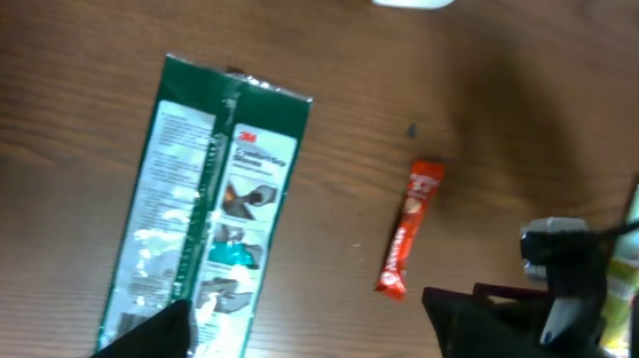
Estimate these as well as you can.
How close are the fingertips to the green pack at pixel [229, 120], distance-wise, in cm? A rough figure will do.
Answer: 28 cm
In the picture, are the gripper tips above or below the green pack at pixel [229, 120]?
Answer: below
